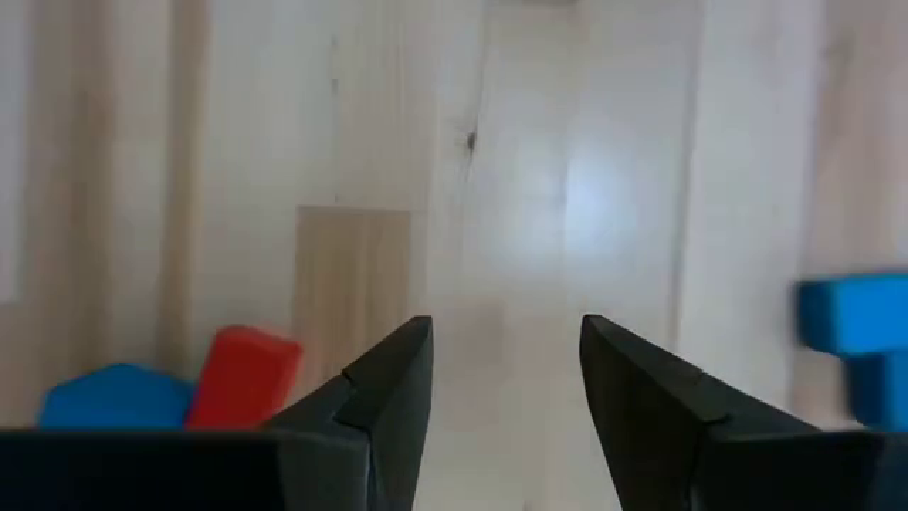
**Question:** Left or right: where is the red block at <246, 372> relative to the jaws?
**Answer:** left

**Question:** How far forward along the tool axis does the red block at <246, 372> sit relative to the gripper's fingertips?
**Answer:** about 2 centimeters

